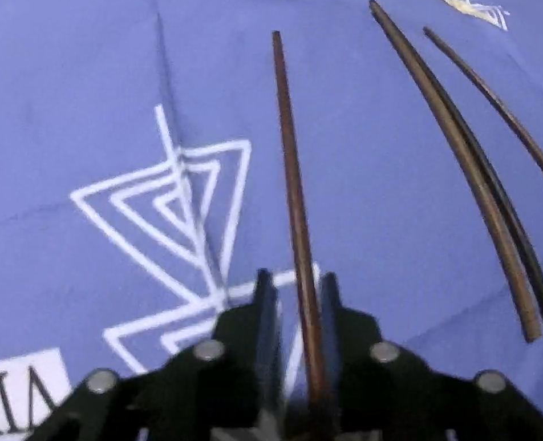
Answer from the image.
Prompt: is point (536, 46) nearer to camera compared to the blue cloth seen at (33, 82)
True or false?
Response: False

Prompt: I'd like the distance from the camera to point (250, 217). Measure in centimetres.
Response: 14.1

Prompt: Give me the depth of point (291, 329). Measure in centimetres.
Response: 12.5

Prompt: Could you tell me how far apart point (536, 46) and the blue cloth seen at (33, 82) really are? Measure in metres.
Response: 0.420

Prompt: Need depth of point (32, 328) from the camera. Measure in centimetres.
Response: 11.3

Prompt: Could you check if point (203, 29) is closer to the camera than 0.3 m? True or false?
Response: True

